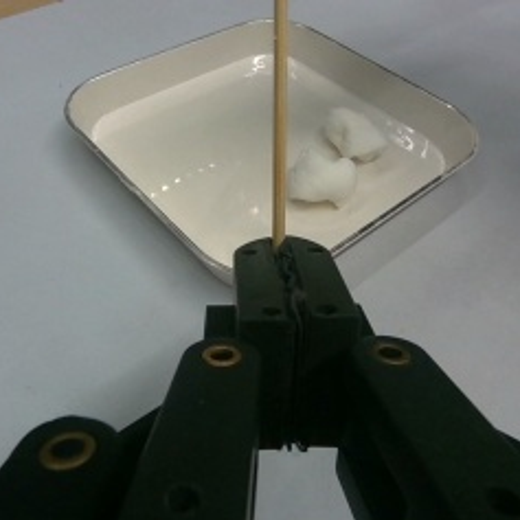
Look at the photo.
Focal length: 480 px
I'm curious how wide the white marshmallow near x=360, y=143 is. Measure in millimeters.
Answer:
About 21 millimeters across.
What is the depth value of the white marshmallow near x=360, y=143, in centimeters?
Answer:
Approximately 22.6 centimeters.
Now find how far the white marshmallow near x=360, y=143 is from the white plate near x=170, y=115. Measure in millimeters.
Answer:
I'd say 97 millimeters.
